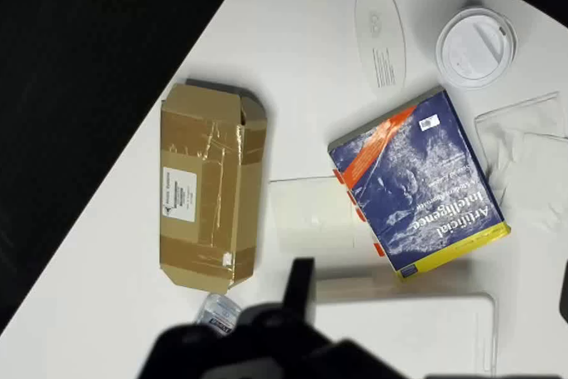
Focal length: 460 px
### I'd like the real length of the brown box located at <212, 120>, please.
12.0 inches

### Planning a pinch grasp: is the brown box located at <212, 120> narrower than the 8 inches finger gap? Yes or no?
yes

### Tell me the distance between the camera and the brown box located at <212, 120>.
24.2 inches

